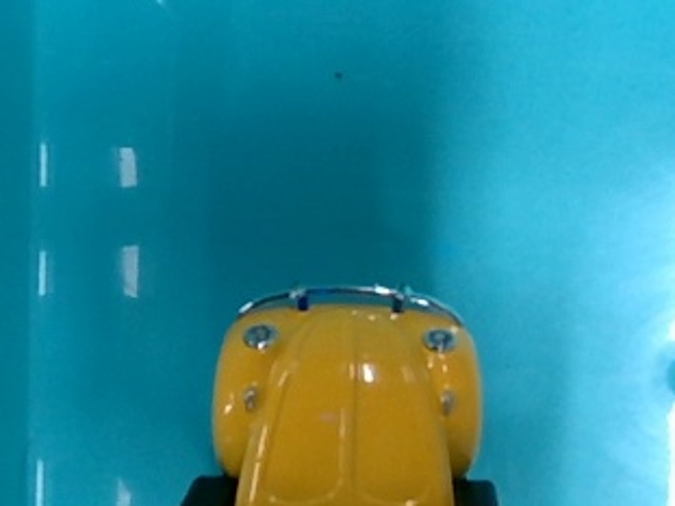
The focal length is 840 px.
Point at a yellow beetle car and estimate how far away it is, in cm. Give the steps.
Pixel: (348, 389)
Endpoints: (235, 503), (452, 503)
Apparent size = 452 - 235 = 217 px
Actual size ≈ 3.4 cm
Depth = focal length * actual size / apparent size = 840 * 3.4 / 217 = 13.2 cm
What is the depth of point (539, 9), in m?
0.18
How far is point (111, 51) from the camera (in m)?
0.19
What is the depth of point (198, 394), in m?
0.19
